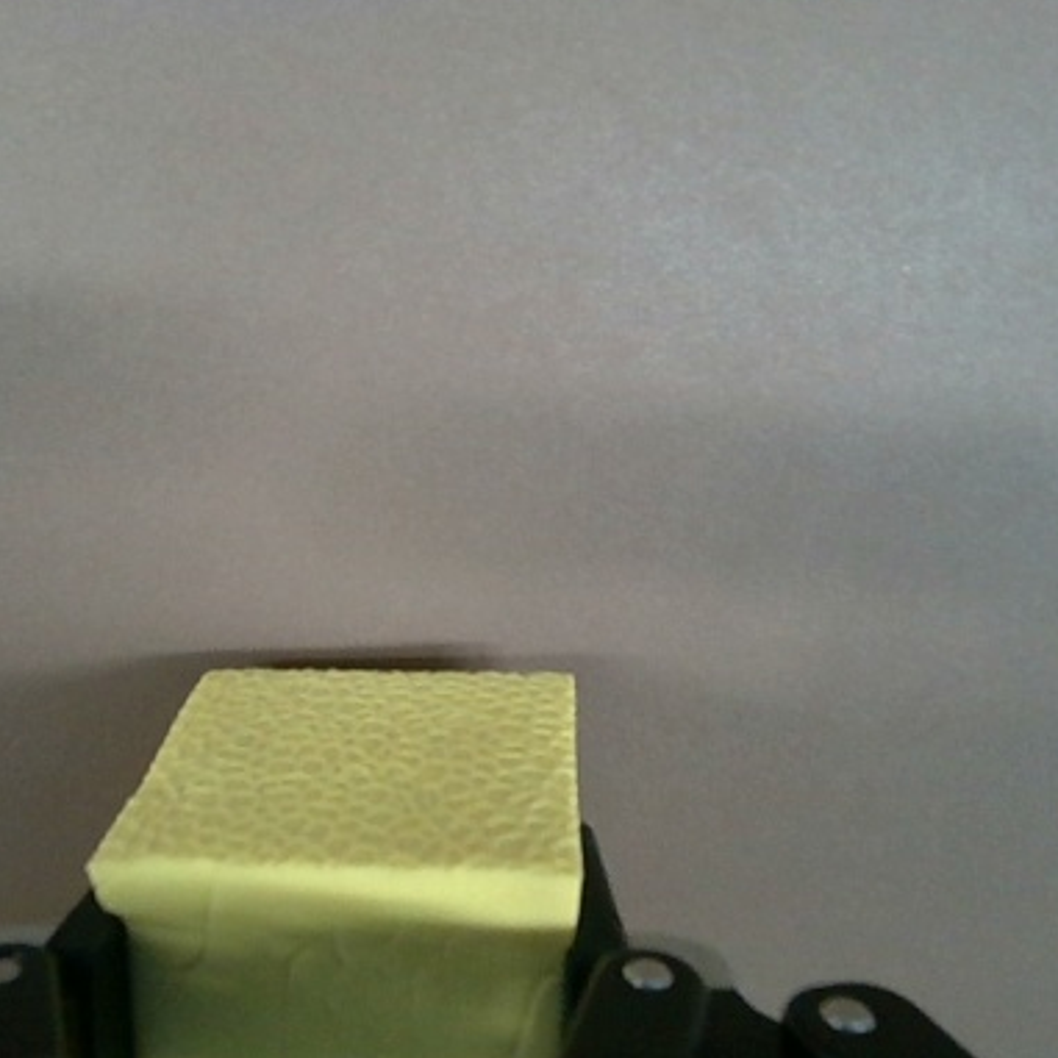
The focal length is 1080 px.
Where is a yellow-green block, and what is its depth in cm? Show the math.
Location: (340, 867)
Endpoints: (120, 913), (576, 913)
Span in pixels = 576 − 120 = 456 px
Physical span ≈ 5.2 cm
Depth = focal length × physical span ÷ span in pixels = 1080 × 5.2 ÷ 456 = 12.3 cm
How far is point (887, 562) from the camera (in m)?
0.202
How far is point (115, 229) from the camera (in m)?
0.175
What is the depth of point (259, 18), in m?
0.171
